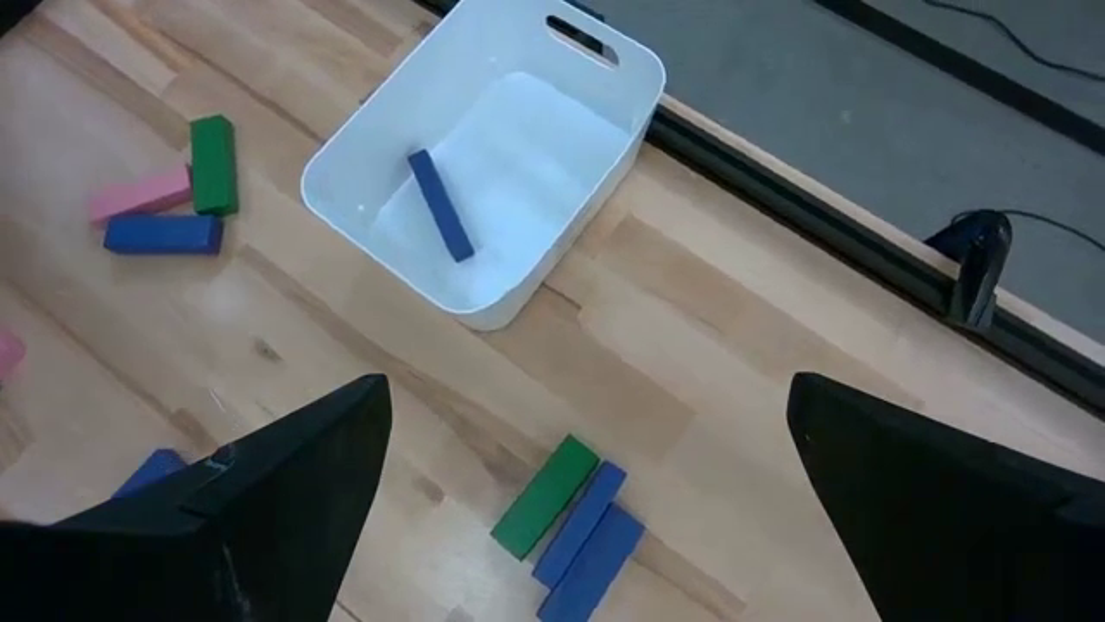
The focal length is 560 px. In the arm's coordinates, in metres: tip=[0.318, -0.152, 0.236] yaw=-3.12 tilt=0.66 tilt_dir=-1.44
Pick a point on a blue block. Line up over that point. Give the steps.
Blue block: pixel (608, 481)
Going straight down, the gripper lands at: (600, 455)
Gap right in the picture ≈ 0.004 m
Gap up in the picture ≈ -0.015 m
Picture right, in the arm's axes = (cos(yaw), sin(yaw)) = (cos(-3.12), sin(-3.12)) = (-1.000, -0.022)
Picture up, in the arm's axes = (-sin(yaw), cos(yaw)) = (0.022, -1.000)
Move = gap right * picture right + gap up * picture up = 0.004 * (-1.000, -0.022) + (-0.015) * (0.022, -1.000) = (-0.004, 0.015) m
New position = tip + move = (0.318, -0.152) + (-0.004, 0.015) = (0.314, -0.137) m
Length of the move = sqrt((-0.004)^2 + 0.015^2) = 0.016 m
Already lined up (within 0.02 m)? 0.016 < 0.02, so yes
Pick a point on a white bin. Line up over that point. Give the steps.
White bin: pixel (527, 114)
Going straight down, the gripper lands at: (600, 455)
Gap right in the picture ≈ -0.047 m
Gap up in the picture ≈ 0.239 m
Picture right, in the arm's axes = (cos(yaw), sin(yaw)) = (cos(-3.12), sin(-3.12)) = (-1.000, -0.022)
Picture up, in the arm's axes = (-sin(yaw), cos(yaw)) = (0.022, -1.000)
Move = gap right * picture right + gap up * picture up = -0.047 * (-1.000, -0.022) + 0.239 * (0.022, -1.000) = (0.052, -0.238) m
New position = tip + move = (0.318, -0.152) + (0.052, -0.238) = (0.370, -0.390) m
Length of the move = sqrt(0.052^2 + (-0.238)^2) = 0.244 m
Already lined up (within 0.02 m)? 0.244 >= 0.02, so no
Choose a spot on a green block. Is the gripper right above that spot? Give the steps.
Green block: pixel (530, 515)
Going straight down, the gripper lands at: (600, 455)
Gap right in the picture ≈ -0.041 m
Gap up in the picture ≈ -0.034 m
Picture right, in the arm's axes = (cos(yaw), sin(yaw)) = (cos(-3.12), sin(-3.12)) = (-1.000, -0.022)
Picture up, in the arm's axes = (-sin(yaw), cos(yaw)) = (0.022, -1.000)
Move = gap right * picture right + gap up * picture up = -0.041 * (-1.000, -0.022) + (-0.034) * (0.022, -1.000) = (0.040, 0.035) m
New position = tip + move = (0.318, -0.152) + (0.040, 0.035) = (0.358, -0.117) m
Length of the move = sqrt(0.040^2 + 0.035^2) = 0.053 m
Lined up (within 0.02 m)? 0.053 >= 0.02, so no
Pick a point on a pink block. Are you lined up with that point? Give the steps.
Pink block: pixel (159, 192)
Going straight down, the gripper lands at: (600, 455)
Gap right in the picture ≈ -0.304 m
Gap up in the picture ≈ 0.178 m
Picture right, in the arm's axes = (cos(yaw), sin(yaw)) = (cos(-3.12), sin(-3.12)) = (-1.000, -0.022)
Picture up, in the arm's axes = (-sin(yaw), cos(yaw)) = (0.022, -1.000)
Move = gap right * picture right + gap up * picture up = -0.304 * (-1.000, -0.022) + 0.178 * (0.022, -1.000) = (0.308, -0.171) m
New position = tip + move = (0.318, -0.152) + (0.308, -0.171) = (0.626, -0.323) m
Length of the move = sqrt(0.308^2 + (-0.171)^2) = 0.352 m
Lined up (within 0.02 m)? 0.352 >= 0.02, so no
